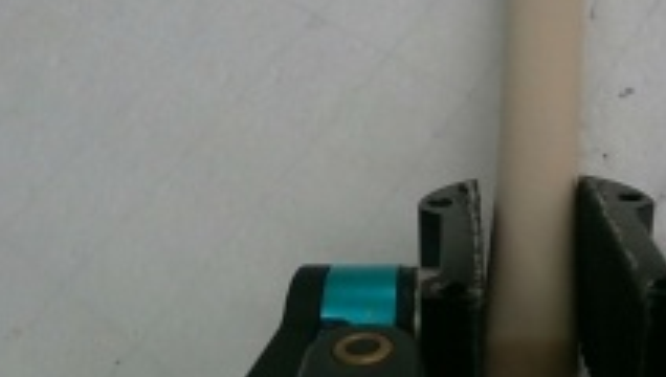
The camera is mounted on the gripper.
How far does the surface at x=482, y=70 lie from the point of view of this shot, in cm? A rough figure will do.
13 centimeters from the camera.
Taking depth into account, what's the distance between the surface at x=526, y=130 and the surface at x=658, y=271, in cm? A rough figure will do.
Around 4 centimeters.
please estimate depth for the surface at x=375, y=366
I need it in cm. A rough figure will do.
It's 6 centimeters away.
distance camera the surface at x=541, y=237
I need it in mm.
I'd say 91 millimeters.
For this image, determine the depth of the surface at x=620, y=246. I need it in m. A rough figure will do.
It's about 0.07 meters away.
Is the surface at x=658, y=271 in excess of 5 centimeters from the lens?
yes
